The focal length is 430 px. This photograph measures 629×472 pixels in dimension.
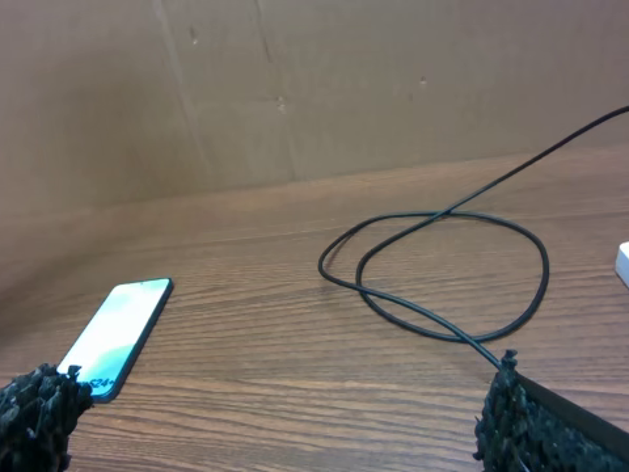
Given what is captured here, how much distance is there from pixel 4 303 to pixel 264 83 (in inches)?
17.59

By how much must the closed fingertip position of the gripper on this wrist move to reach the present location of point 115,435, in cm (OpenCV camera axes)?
(-14.2, 11.6, 21.3)

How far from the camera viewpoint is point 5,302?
1.665ft

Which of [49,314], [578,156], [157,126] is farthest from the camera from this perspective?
[157,126]

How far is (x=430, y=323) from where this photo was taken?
1.152 feet

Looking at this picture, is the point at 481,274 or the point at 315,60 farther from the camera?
the point at 315,60

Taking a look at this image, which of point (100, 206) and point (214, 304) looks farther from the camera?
point (100, 206)

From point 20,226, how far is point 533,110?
2.776ft

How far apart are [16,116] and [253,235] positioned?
1.603ft

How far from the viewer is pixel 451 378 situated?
302 millimetres

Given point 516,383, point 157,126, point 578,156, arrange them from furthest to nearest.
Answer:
point 157,126 → point 578,156 → point 516,383

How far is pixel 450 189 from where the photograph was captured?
53.6 cm

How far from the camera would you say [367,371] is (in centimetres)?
32.0

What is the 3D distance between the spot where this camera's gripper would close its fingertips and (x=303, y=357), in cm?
25.7

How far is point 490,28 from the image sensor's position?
0.517 m

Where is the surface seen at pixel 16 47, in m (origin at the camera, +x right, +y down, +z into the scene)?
(-0.457, -0.289, 0.614)

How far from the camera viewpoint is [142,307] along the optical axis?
16.80 inches

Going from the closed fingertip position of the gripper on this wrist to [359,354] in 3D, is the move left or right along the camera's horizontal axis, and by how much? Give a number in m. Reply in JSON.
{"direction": "right", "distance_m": 0.042}

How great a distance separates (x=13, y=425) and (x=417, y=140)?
58.7 centimetres

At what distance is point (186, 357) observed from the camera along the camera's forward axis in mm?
367

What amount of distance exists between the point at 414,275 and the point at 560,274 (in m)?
0.118

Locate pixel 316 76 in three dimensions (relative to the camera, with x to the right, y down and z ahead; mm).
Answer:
(2, -215, 575)

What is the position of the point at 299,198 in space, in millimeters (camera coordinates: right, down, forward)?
(-22, -52, 599)

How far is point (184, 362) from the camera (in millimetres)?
362

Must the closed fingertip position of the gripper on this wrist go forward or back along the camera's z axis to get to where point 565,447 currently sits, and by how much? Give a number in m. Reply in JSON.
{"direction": "back", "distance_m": 0.022}

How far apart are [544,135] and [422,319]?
0.358 metres

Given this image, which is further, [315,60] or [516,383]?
[315,60]
